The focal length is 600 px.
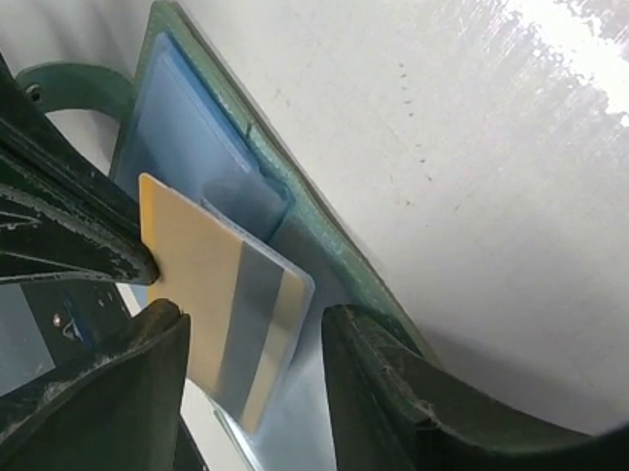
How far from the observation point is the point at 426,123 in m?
0.124

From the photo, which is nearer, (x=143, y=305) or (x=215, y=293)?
(x=215, y=293)

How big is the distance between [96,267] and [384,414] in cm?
12.3

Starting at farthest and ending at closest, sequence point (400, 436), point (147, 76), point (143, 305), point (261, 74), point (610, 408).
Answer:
point (143, 305)
point (147, 76)
point (261, 74)
point (610, 408)
point (400, 436)

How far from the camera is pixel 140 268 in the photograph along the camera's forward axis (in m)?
0.170

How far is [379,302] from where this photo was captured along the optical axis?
14.0cm

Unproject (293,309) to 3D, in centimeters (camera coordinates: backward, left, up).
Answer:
(-14.6, 0.5, -1.9)

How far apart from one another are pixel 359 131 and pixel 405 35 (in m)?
0.024

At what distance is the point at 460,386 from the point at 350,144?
0.069m

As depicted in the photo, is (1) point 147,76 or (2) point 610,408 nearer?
(2) point 610,408

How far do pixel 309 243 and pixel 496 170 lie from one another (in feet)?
0.179

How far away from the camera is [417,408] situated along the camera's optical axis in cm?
7.7

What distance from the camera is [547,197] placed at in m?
0.109

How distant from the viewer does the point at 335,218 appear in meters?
0.149

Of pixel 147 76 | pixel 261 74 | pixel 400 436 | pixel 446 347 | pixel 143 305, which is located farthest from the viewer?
pixel 143 305

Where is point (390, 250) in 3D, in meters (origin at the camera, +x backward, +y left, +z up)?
(-0.139, -0.017, -0.004)

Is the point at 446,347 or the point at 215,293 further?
the point at 215,293

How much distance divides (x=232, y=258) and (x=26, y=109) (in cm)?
7.6

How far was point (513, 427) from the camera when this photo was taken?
0.229 feet

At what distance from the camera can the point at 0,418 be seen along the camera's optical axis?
0.067 metres

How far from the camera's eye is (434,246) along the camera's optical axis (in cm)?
13.0

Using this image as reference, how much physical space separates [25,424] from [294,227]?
3.92 inches

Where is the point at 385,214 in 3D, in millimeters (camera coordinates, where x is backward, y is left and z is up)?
(-137, -16, 4)
